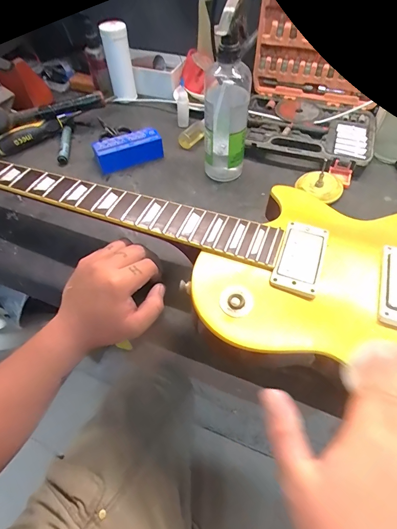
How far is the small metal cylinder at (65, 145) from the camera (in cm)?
58.8
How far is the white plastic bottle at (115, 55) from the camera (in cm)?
64.7
